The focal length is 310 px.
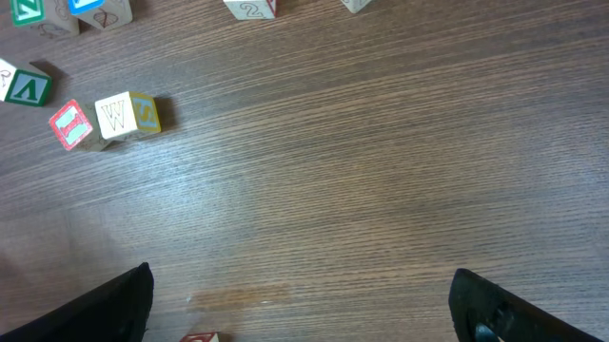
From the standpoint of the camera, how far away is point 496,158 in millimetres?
213

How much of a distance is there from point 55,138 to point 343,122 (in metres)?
0.253

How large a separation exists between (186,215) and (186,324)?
0.093 metres

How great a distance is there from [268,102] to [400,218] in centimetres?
13.2

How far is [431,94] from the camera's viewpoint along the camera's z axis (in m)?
0.218

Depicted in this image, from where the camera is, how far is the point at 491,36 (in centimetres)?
21.1

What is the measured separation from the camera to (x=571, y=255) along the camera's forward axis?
0.681ft

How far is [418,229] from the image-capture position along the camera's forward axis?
0.224 metres

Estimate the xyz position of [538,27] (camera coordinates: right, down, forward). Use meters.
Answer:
(0.159, -0.097, 0.206)

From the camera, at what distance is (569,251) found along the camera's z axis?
0.208m

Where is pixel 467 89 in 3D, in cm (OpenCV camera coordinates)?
(11.6, -5.6, 21.4)

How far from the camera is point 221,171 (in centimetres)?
24.7

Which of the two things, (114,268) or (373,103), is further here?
(114,268)

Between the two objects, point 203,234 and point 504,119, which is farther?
point 203,234

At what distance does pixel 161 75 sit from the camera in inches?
9.93

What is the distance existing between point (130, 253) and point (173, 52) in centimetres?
17.3
